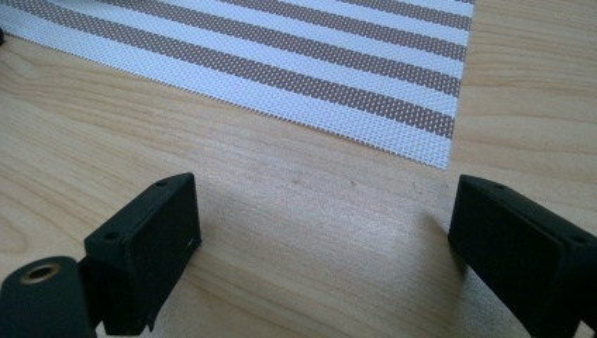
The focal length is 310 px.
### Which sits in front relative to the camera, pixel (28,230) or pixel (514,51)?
pixel (28,230)

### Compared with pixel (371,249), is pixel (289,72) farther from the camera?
yes

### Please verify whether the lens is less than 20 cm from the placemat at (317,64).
yes

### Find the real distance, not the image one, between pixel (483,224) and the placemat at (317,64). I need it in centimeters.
9.5 cm

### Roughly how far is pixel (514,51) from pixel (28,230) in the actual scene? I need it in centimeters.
21.4 cm

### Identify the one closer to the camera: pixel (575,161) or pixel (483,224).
pixel (483,224)

